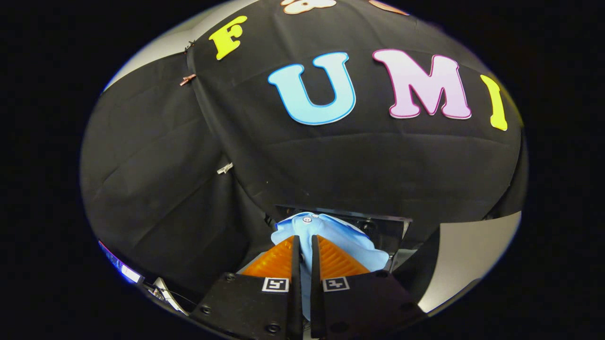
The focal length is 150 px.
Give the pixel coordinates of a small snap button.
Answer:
(307, 219)

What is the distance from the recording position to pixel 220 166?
0.85 meters

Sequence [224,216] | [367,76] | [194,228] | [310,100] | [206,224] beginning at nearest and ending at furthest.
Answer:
1. [367,76]
2. [310,100]
3. [194,228]
4. [206,224]
5. [224,216]

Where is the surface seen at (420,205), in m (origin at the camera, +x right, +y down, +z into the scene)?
(0.574, 0.171, 0.613)

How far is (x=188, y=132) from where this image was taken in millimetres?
644

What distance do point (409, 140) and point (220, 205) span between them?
3.453 ft

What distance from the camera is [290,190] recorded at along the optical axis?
90.4cm

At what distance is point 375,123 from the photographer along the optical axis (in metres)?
0.51

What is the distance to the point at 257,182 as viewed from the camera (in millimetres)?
949

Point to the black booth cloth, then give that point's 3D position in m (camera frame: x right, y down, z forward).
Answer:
(189,189), at (-0.639, 0.081, 0.668)

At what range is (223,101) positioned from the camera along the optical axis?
2.230 feet

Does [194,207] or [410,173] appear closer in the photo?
[410,173]

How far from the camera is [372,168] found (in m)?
0.62

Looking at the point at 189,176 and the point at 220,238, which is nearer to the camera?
the point at 189,176

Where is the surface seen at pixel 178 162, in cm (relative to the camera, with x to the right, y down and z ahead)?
(-67.4, -8.2, 61.1)

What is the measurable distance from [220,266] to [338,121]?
122.8 cm

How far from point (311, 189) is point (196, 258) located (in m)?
0.88

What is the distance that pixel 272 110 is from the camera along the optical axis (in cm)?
62.9

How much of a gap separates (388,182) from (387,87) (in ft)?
1.51
